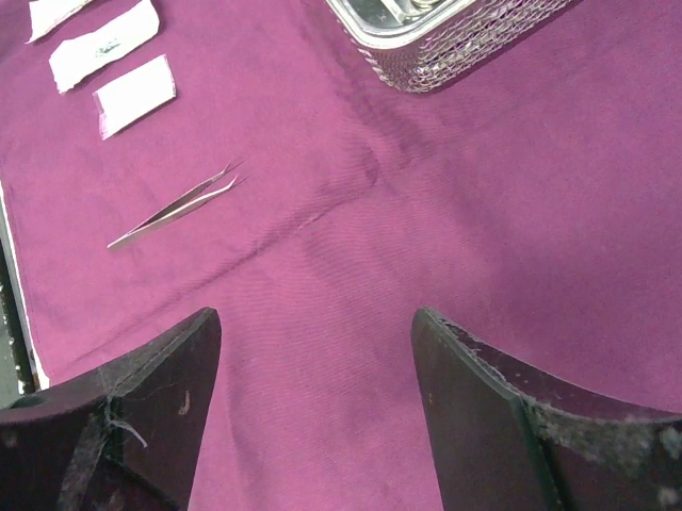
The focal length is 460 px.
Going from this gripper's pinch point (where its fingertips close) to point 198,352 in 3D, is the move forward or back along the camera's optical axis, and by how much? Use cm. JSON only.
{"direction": "back", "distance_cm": 2.9}

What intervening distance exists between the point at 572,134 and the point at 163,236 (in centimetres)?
27.1

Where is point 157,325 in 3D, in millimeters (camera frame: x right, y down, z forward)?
(-128, 49, 313)

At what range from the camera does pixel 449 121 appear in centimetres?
28.4

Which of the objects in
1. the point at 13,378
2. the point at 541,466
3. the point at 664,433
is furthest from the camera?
the point at 13,378

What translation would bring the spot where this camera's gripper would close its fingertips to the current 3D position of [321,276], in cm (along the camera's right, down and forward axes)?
(-0.4, -0.7, 13.8)

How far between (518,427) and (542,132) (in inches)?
9.24

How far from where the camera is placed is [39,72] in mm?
409

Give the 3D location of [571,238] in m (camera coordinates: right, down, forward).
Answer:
(0.122, -0.009, 0.250)

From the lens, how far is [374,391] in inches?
10.31

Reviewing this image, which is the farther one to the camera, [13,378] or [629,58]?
[13,378]

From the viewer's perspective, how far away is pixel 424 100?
0.292 m

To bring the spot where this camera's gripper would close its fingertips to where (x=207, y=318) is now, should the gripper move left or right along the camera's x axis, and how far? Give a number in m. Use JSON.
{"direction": "left", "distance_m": 0.030}

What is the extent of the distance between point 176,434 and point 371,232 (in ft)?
0.649

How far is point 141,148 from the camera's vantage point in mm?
353

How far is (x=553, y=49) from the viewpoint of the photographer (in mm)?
276

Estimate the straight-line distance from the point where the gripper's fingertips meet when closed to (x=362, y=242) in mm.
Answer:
139

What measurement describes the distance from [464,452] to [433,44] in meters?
0.208

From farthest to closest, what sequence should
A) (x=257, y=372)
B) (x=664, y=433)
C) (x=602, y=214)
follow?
(x=257, y=372) → (x=602, y=214) → (x=664, y=433)

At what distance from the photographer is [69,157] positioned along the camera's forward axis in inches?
14.70

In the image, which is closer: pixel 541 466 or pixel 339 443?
pixel 541 466

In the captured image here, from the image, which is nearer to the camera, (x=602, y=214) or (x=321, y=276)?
(x=602, y=214)

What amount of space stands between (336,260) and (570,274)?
0.425 ft

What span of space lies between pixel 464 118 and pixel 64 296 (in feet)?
1.034

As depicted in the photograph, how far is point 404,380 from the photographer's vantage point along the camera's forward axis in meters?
0.259

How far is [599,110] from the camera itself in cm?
26.1

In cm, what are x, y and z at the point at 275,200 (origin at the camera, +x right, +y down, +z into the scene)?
(-4.4, -3.7, 30.7)
